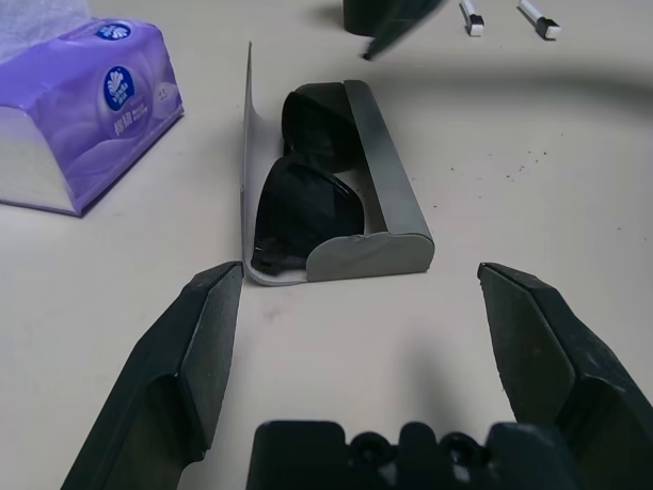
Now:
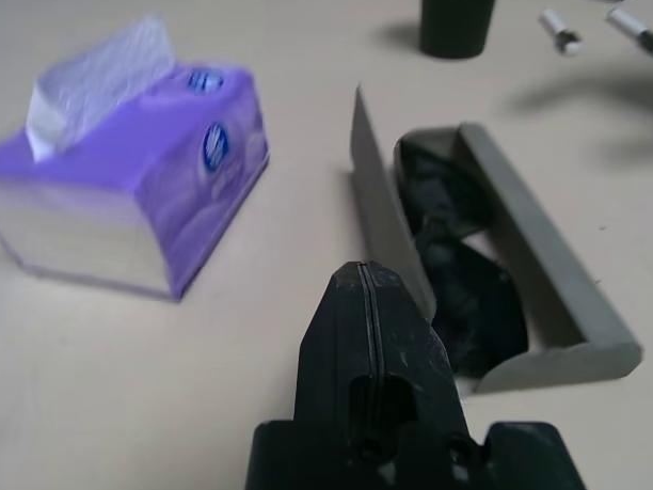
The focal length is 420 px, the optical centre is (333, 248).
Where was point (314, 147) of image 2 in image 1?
[227, 104]
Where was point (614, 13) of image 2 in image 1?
[522, 1]
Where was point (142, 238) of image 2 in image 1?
[41, 155]
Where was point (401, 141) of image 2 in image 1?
[292, 93]
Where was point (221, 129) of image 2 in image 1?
[125, 73]
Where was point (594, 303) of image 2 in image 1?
[403, 208]
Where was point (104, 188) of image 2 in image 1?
[2, 106]
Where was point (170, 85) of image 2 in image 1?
[81, 33]
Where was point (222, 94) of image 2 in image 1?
[128, 42]
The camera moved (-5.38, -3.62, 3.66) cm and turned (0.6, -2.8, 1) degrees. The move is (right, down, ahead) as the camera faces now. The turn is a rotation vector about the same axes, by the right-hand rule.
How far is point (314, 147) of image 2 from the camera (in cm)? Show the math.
Same point in image 1: (227, 104)
Lens distortion: small
Without the rotation = (227, 104) rotated by (-0.6, 2.8, -1) degrees = (247, 112)
Parallax in x = 247 - 314 = -67 px
Pixels from centre = 247 - 333 = -86 px
Depth = (focal length * move right - pixels from centre * move ahead) / parallax = (420 * (-5.38) - (-86) * 3.66) / (-67) = (-2259.6 - (-314.76)) / (-67) = -1944.84 / (-67) = 29.0 cm
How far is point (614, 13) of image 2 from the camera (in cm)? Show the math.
Same point in image 1: (522, 1)
Lens distortion: small
Without the rotation = (522, 1) rotated by (-0.6, 2.8, -1) degrees = (542, -2)
Parallax in x = 542 - 614 = -72 px
Pixels from centre = 542 - 333 = 209 px
Depth = (focal length * move right - pixels from centre * move ahead) / parallax = (420 * (-5.38) - 209 * 3.66) / (-72) = (-2259.6 - 764.94) / (-72) = -3024.54 / (-72) = 42.0 cm
